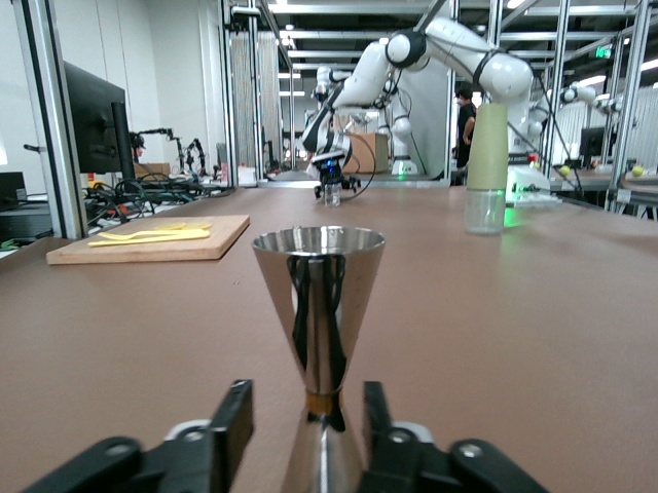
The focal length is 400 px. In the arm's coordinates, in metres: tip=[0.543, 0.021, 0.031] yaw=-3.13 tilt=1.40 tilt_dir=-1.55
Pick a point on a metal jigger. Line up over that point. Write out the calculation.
Metal jigger: pixel (320, 308)
Where the gripper would land: (311, 475)
Error right in the image ≈ 0.009 m
Error up in the image ≈ -0.028 m (measured in the arm's xy plane; from this camera angle, the point appears above the landing spot)
Image right, in the arm's axes = (cos(yaw), sin(yaw)) = (cos(-3.13), sin(-3.13)) = (-1.000, -0.012)
Image up, in the arm's axes = (-sin(yaw), cos(yaw)) = (0.012, -1.000)
Move = error right × image right + error up × image up = 0.009 × (-1.000, -0.012) + (-0.028) × (0.012, -1.000) = (-0.009, 0.028) m
New position = tip + move = (0.543, 0.021) + (-0.009, 0.028) = (0.534, 0.049) m
Distance to move = √((-0.009)² + 0.028²) = 0.029 m
Lined up before the move (within 0.02 m)? 0.029 ≥ 0.02, so no
